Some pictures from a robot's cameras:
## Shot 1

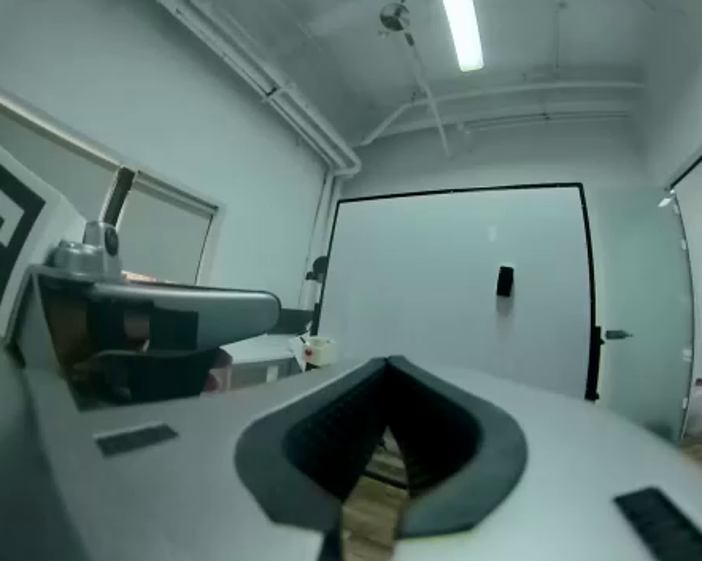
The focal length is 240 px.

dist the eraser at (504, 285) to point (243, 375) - 5.7 feet
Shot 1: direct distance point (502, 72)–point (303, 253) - 9.4 feet
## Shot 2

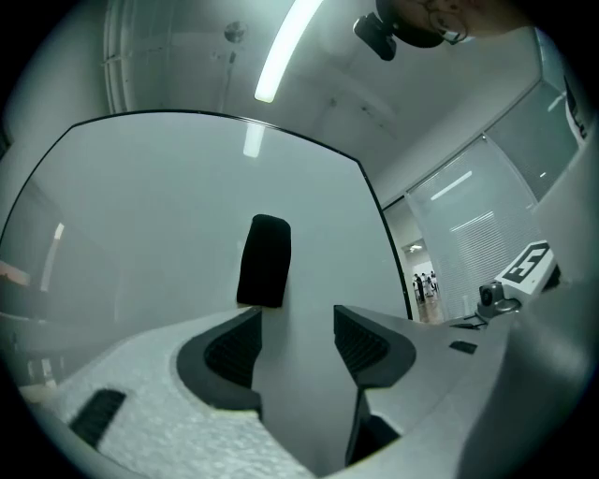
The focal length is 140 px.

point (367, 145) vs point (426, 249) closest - point (426, 249)
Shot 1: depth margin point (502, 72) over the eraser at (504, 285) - 2.5 feet
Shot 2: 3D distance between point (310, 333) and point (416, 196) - 6.7 feet
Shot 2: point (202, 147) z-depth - 0.7 feet
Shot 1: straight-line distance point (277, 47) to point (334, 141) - 3.8 feet
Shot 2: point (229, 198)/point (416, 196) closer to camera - point (229, 198)
